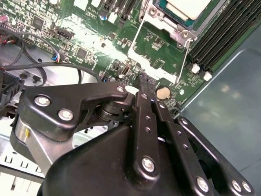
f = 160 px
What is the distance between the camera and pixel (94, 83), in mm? Roughly 106 millimeters
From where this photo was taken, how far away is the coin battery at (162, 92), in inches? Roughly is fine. Roughly 9 inches
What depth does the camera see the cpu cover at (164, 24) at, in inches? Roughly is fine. Roughly 7 inches
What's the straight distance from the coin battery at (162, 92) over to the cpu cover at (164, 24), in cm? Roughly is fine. Roughly 9 centimeters
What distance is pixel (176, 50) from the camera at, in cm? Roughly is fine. Roughly 20 centimeters
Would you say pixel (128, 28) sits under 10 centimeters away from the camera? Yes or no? No
